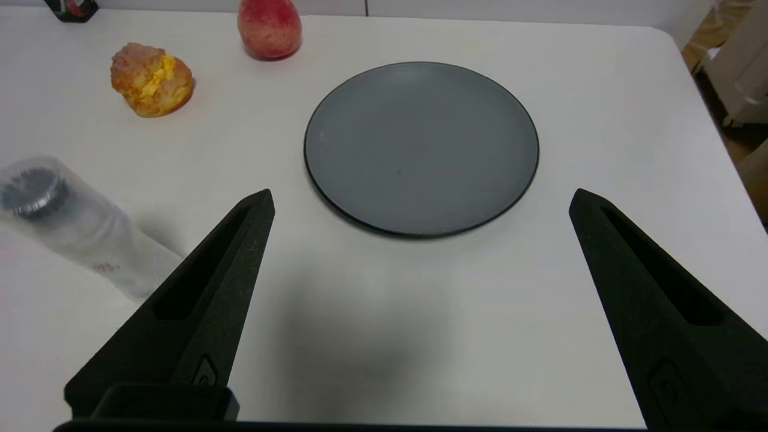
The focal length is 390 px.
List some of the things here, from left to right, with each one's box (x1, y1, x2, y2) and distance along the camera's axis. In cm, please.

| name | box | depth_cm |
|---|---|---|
| clear plastic bottle | [0, 157, 183, 300] | 19.3 |
| red peach | [238, 0, 301, 58] | 44.4 |
| gray round plate | [304, 62, 539, 237] | 39.0 |

